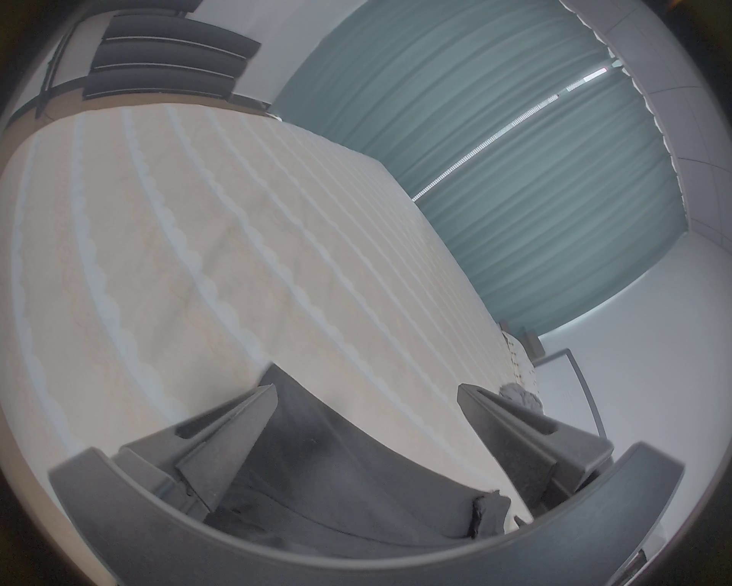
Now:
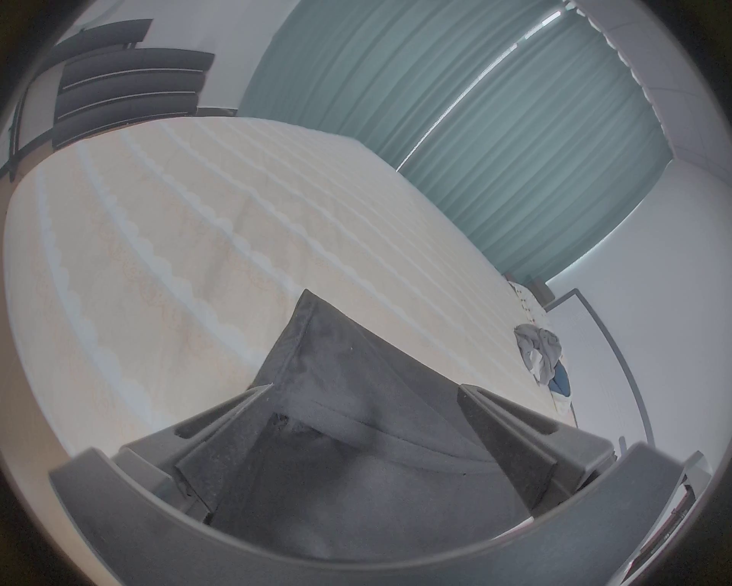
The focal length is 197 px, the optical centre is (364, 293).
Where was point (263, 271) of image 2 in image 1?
[228, 331]
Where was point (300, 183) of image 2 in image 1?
[304, 208]
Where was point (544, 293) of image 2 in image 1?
[535, 347]
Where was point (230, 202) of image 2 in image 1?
[210, 226]
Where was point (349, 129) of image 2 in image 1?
[375, 148]
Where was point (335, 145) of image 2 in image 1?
[356, 164]
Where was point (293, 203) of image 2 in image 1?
[288, 234]
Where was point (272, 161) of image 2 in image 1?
[279, 175]
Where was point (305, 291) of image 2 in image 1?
[275, 360]
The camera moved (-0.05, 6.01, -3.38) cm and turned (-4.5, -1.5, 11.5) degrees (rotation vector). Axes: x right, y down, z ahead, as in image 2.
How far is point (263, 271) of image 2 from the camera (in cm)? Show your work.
Same point in image 1: (228, 331)
Lens distortion: too large to triangulate
Depth ≈ 17.5 cm
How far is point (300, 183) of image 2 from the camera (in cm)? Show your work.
Same point in image 1: (304, 208)
Lens distortion: too large to triangulate
Depth ≈ 31.5 cm
